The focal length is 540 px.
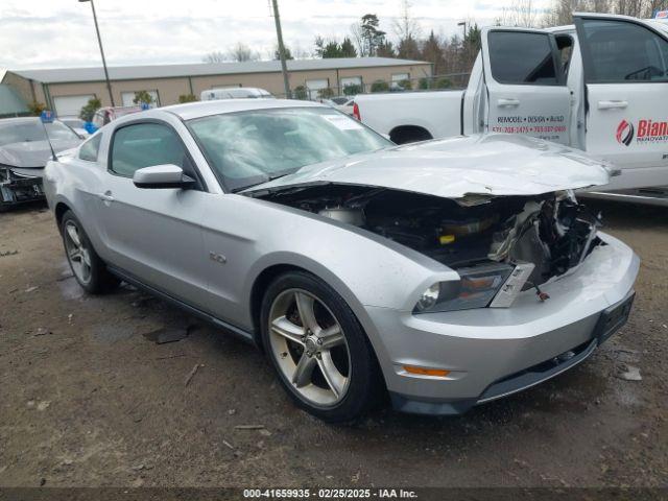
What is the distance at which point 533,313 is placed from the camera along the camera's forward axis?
230 centimetres

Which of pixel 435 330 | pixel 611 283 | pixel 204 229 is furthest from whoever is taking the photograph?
pixel 204 229

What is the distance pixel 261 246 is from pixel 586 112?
3983 mm

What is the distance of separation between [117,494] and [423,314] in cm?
154

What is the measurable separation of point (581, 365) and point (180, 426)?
7.36 feet

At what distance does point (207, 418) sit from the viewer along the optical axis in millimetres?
2879

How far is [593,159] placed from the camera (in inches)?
114

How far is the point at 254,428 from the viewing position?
2.75 meters

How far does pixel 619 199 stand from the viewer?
5516 millimetres

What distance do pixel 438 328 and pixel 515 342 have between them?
31 cm

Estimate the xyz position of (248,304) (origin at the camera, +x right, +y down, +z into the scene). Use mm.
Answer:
(-451, 285, 2885)

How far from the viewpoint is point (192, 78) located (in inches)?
1697

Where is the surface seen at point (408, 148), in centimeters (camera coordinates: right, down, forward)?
(45, -61, 325)

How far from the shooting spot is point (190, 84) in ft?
141

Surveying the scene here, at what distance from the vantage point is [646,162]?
17.3 feet

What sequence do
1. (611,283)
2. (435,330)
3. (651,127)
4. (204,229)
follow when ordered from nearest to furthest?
(435,330) < (611,283) < (204,229) < (651,127)

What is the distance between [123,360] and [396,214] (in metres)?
2.09

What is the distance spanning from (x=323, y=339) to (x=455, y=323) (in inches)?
27.4

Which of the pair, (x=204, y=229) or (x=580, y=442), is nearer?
(x=580, y=442)

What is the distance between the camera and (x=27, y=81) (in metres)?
42.3

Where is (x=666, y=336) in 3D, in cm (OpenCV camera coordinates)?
(207, 53, 338)

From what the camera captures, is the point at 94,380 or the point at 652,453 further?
the point at 94,380

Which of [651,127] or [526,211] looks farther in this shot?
[651,127]
